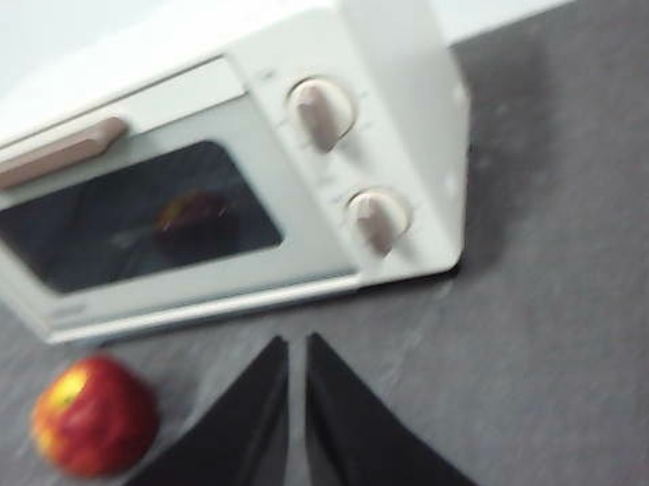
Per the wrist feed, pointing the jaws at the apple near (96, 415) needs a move down.
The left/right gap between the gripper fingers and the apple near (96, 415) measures five inches left.
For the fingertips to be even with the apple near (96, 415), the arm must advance eight inches.
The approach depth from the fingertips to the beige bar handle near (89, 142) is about nine inches.
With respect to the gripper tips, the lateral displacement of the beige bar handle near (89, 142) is four inches left.
